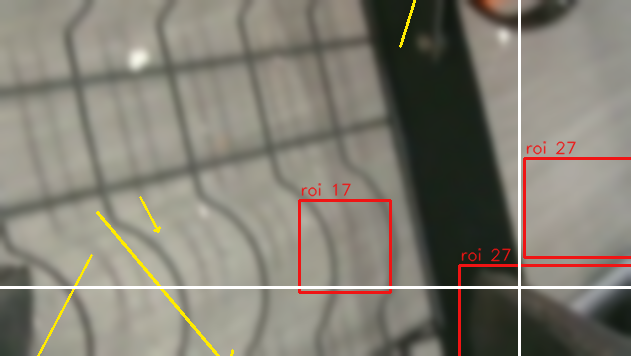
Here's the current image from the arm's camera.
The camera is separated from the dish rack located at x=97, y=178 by 27.5 centimeters.
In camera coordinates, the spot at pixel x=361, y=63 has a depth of 36.6 centimeters.
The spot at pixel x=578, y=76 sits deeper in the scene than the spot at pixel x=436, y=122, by 15.4 centimeters.
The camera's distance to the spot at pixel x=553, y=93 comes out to 45.9 centimeters.
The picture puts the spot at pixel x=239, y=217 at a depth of 31.1 centimeters.
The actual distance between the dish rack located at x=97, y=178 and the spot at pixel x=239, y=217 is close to 6.2 centimeters.
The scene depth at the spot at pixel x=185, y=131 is 28.8 centimeters.
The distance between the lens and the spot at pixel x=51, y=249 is 26.1 centimeters.
